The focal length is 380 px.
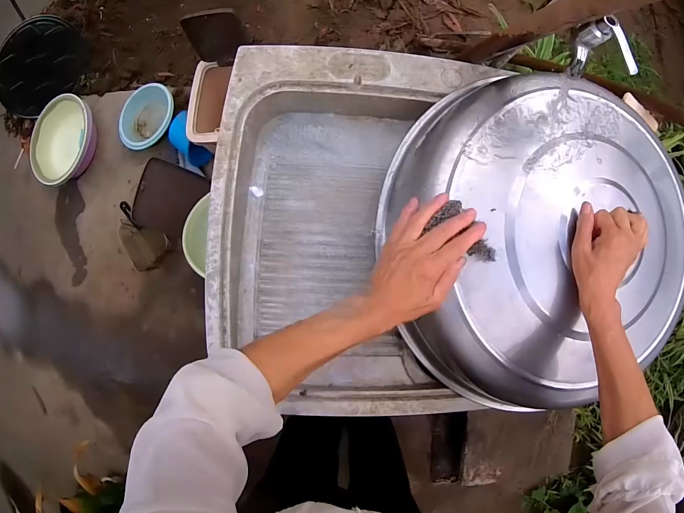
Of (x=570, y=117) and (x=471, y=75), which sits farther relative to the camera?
(x=471, y=75)

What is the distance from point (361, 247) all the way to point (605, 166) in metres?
0.387

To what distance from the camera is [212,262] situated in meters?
0.529

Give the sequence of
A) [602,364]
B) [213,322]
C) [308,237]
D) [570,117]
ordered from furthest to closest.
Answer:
[308,237]
[213,322]
[570,117]
[602,364]

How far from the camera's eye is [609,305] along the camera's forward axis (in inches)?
13.18

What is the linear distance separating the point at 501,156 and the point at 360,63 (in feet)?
0.933

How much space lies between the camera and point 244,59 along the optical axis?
0.538 meters

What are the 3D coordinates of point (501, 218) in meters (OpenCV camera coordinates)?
(0.185, -0.044, 0.409)

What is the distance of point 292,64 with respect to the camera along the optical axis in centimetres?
53.1

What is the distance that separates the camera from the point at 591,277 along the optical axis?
34.5 centimetres

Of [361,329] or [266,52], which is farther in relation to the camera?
[266,52]

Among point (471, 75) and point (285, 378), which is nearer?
point (285, 378)

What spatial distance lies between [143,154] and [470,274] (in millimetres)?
1543

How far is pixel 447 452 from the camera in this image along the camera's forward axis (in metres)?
1.340

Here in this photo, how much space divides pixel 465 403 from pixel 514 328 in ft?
0.624

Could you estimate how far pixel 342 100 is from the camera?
0.590m

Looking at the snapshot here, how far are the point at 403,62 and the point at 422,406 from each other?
53.8 centimetres

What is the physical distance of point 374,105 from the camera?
59.3 cm

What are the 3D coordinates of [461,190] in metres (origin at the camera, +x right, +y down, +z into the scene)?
(0.139, -0.079, 0.420)

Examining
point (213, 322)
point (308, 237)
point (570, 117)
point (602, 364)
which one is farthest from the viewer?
point (308, 237)

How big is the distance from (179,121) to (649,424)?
1.455 m

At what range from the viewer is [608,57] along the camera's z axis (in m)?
1.339

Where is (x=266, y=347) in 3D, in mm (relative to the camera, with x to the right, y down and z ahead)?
(-77, 88, 358)
